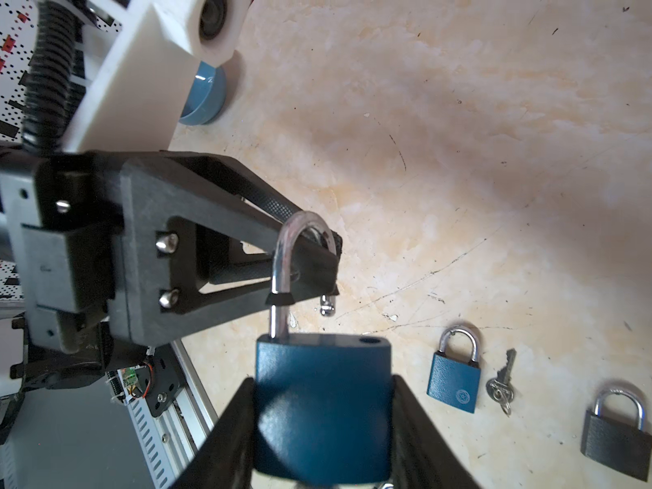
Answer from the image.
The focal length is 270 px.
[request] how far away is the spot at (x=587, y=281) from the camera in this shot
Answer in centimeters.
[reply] That's 22.5 centimeters.
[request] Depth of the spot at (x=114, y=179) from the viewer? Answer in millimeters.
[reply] Close to 89 millimeters.
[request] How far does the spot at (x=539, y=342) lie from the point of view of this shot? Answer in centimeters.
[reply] About 23.1 centimeters.
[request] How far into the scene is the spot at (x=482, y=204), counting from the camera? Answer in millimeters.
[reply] Roughly 264 millimeters.
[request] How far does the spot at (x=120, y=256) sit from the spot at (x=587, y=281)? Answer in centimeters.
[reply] Looks like 30.9 centimeters.
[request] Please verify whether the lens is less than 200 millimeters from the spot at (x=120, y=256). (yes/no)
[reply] yes
